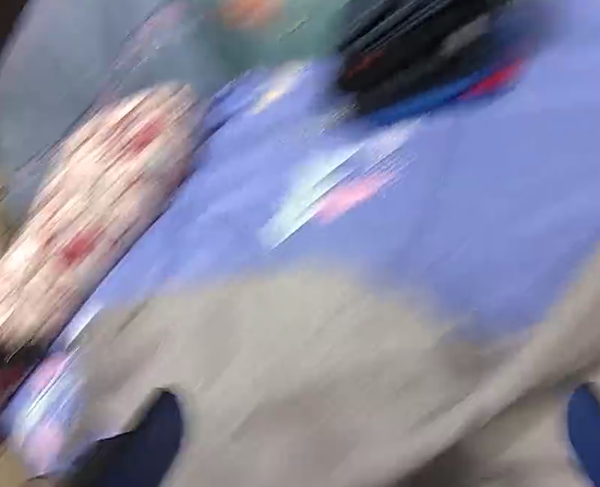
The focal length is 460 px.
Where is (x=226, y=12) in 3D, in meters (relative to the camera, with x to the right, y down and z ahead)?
(-0.169, -0.480, 0.880)

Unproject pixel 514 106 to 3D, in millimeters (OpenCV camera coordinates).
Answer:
(243, -163, 481)

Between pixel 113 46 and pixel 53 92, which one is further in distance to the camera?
pixel 53 92

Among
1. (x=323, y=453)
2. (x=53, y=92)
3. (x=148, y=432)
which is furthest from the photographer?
(x=53, y=92)

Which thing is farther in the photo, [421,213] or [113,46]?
[113,46]

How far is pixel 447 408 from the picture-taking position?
9.79 inches

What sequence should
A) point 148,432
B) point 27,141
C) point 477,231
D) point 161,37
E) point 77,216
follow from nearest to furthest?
point 148,432 < point 477,231 < point 77,216 < point 161,37 < point 27,141

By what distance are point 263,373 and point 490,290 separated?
188mm

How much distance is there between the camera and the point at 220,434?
1.096 ft

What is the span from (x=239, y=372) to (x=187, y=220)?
0.48m

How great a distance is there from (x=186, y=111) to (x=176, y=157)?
111mm

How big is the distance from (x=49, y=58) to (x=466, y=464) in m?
1.46

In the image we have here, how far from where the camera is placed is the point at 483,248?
1.185 ft

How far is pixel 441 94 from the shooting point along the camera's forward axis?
52.8cm

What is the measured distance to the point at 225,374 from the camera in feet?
1.25

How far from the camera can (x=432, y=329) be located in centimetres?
31.1

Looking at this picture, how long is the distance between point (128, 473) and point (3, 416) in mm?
778

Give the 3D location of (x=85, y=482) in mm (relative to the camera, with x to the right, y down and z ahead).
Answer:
(-43, 45, 74)

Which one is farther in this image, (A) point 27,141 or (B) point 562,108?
(A) point 27,141

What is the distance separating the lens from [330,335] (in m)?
0.35

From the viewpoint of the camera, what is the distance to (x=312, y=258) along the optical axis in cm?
50.5

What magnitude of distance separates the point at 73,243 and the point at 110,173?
17.8cm

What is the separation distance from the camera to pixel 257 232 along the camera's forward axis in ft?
2.05
